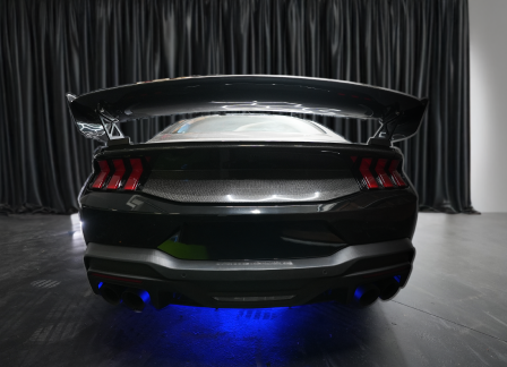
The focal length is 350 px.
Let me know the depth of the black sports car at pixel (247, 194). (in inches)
about 71.3 in
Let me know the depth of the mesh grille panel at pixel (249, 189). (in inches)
about 71.8 in
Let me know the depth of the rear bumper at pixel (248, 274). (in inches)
about 68.1 in
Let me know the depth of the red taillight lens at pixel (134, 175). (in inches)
about 75.5 in
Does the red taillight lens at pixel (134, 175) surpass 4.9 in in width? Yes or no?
no
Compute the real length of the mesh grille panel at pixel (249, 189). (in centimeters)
about 113.5 cm
